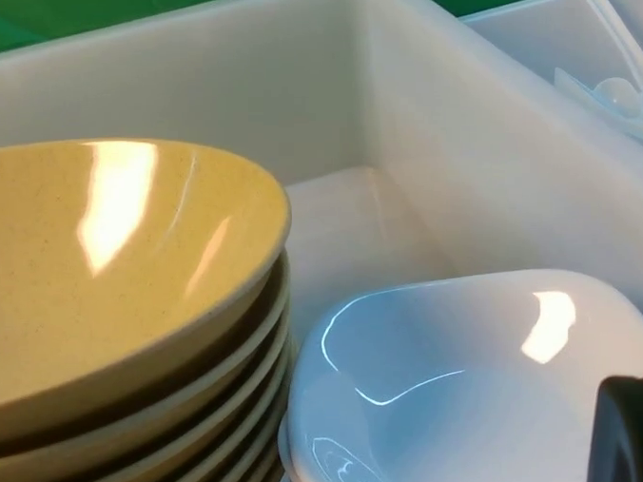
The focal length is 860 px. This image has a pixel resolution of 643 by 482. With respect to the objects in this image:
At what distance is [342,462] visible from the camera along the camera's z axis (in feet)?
0.93

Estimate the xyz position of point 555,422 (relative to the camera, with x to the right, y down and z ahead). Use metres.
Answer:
(0.083, 0.064, 0.302)

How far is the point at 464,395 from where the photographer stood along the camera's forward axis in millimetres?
321

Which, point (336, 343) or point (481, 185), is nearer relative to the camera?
point (336, 343)

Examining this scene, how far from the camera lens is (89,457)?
241 millimetres

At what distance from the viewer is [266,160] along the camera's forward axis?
648 millimetres

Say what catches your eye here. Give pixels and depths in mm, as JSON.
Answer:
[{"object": "large off-white box", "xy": [398, 58], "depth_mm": 566}]

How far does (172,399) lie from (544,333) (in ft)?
0.49

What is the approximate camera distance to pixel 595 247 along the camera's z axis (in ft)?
1.20

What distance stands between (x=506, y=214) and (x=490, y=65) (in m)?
0.08

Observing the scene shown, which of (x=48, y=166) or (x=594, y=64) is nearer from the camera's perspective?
(x=48, y=166)

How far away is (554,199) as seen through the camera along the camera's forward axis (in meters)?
0.39

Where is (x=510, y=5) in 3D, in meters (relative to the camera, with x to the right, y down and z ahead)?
(0.148, -0.185, 0.665)

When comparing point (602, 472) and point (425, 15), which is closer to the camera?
point (602, 472)

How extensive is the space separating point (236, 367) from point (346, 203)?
1.176 ft

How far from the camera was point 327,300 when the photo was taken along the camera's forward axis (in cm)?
53.7

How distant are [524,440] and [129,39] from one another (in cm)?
40.8

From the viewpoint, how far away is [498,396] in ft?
1.04
